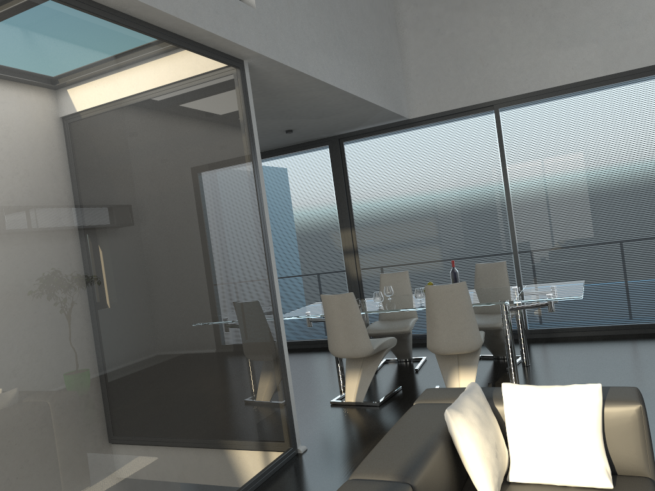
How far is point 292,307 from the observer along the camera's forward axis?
7639 millimetres

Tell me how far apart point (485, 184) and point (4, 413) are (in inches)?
216

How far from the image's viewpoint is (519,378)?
4.91 meters

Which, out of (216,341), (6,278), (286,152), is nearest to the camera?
(6,278)

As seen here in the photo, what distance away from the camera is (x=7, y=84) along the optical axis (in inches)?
88.2

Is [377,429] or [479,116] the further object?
[479,116]

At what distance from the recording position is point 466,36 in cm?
643

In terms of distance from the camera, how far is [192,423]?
9.75 feet

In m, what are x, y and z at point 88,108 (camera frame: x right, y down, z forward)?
(-1.09, -0.63, 2.59)

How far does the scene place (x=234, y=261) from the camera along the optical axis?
11.4ft

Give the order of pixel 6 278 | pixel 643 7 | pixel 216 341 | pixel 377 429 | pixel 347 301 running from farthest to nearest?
pixel 643 7
pixel 347 301
pixel 377 429
pixel 216 341
pixel 6 278

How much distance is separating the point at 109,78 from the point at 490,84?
4.74m

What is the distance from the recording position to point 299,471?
3.57 meters

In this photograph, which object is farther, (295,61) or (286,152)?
(286,152)

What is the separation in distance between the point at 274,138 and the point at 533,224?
3.16 meters

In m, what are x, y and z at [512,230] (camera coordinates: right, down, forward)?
(2.08, -0.17, 6.37)

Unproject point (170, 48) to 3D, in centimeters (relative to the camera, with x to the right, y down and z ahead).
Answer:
(-88, -110, 317)

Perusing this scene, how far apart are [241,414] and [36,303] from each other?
1.50 m

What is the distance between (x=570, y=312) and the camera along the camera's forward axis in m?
6.17

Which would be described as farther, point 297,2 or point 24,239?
point 297,2

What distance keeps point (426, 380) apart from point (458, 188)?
2422 millimetres

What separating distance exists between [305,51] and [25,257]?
9.32 feet

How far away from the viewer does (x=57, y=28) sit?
249 cm
